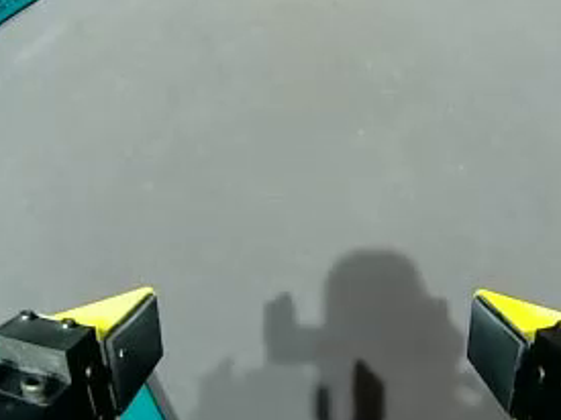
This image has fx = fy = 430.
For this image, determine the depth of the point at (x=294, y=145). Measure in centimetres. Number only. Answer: 33.8
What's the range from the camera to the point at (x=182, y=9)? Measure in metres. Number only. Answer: 0.385
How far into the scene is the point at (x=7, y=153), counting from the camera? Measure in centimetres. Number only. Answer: 37.1
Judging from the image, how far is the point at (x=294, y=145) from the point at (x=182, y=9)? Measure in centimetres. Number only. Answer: 18.7
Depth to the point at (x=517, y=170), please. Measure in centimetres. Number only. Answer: 31.0
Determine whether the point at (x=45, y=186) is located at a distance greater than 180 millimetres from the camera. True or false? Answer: true
